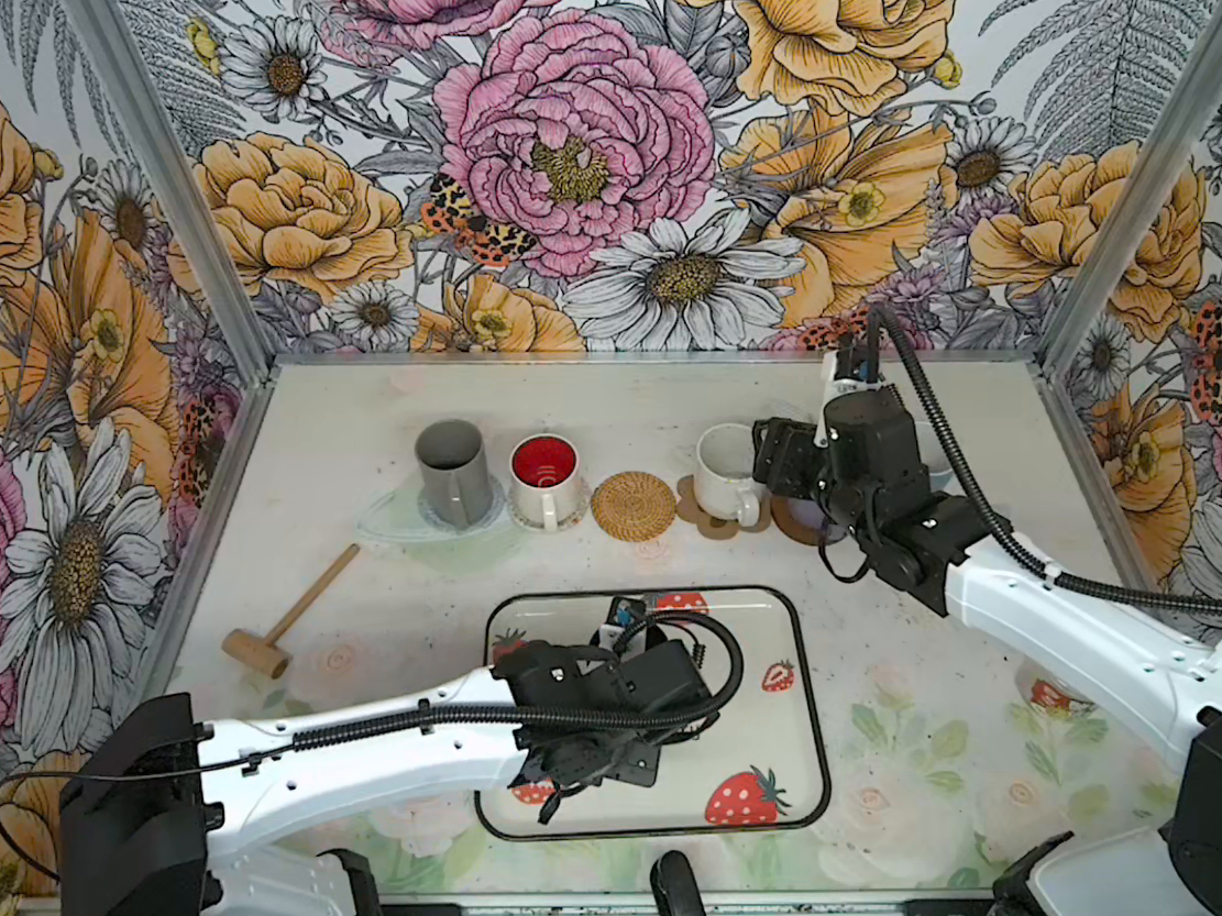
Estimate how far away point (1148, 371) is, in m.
1.078
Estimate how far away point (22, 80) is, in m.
0.797
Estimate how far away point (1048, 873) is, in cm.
63.4
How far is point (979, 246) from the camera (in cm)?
114.5
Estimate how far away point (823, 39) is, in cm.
93.6
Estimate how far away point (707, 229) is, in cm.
112.2
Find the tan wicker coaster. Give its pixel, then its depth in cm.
(635, 507), 107.1 cm
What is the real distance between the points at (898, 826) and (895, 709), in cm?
12.0
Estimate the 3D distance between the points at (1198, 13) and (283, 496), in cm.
121.5
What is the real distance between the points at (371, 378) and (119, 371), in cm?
35.4
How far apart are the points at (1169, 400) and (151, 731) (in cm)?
111.7
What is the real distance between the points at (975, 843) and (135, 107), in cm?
119.1
